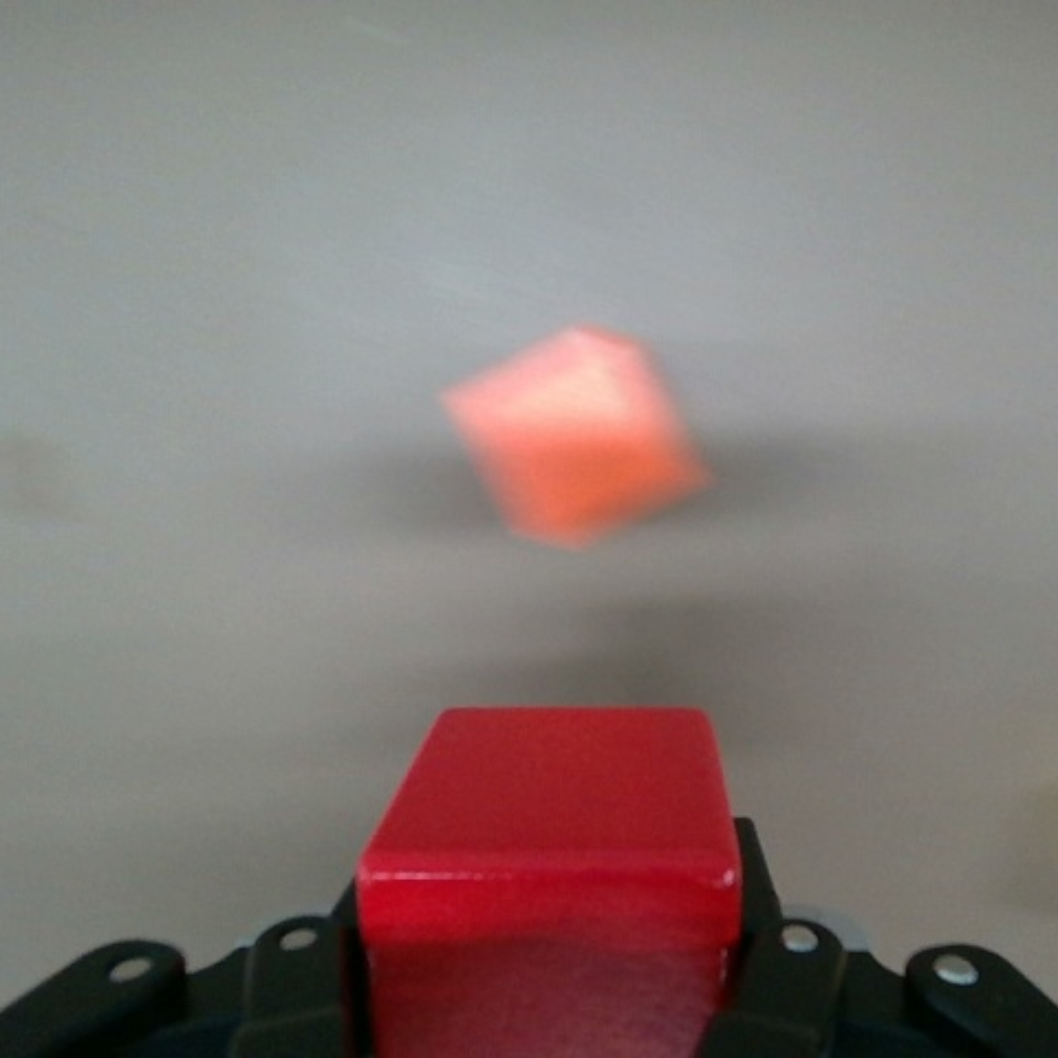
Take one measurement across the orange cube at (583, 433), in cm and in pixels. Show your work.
Real span ≈ 7.2 cm
Opposite edges: (488, 484), (667, 390)
Apparent span = √((667 − 488)² + (484 − 390)²) = 202 px
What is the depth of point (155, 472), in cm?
30.3
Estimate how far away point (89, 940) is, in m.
0.34
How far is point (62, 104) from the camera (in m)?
0.28
